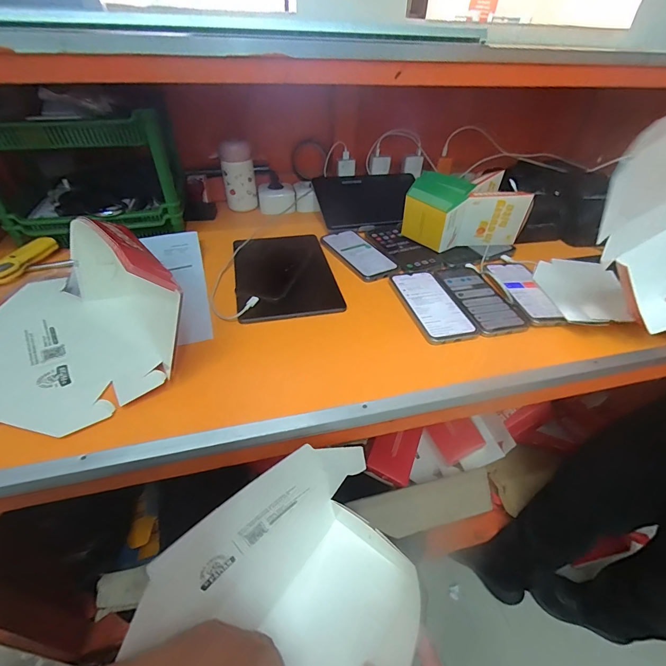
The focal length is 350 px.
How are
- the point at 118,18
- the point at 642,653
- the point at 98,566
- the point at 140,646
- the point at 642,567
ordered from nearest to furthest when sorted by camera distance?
the point at 140,646
the point at 118,18
the point at 98,566
the point at 642,567
the point at 642,653

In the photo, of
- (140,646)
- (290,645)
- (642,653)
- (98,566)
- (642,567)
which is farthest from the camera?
(642,653)

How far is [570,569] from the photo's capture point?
0.938m

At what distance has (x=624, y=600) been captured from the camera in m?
0.866

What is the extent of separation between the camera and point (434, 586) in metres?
1.008

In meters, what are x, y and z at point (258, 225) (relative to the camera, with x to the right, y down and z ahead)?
(-0.163, -0.233, 0.765)

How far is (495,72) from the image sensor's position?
767 millimetres

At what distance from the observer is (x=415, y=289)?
582mm

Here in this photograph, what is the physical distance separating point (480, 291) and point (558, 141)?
1.909 ft

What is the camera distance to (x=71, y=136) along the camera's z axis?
574 millimetres

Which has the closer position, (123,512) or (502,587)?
(123,512)

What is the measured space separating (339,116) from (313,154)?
0.347 ft

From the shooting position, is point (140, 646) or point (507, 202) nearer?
point (140, 646)

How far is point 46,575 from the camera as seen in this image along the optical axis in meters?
0.700

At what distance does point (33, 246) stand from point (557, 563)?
144.2cm

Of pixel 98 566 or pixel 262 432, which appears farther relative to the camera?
pixel 98 566

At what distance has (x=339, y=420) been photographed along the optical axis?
1.298ft

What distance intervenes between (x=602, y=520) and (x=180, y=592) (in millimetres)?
1044

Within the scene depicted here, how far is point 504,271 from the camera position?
0.632 m

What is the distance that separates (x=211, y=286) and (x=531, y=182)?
0.721 metres

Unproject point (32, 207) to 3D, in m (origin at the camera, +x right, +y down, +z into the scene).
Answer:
(-0.597, -0.250, 0.699)

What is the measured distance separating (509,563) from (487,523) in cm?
18.7

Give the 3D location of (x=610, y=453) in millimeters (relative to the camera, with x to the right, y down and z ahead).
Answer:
(720, 314, 912)
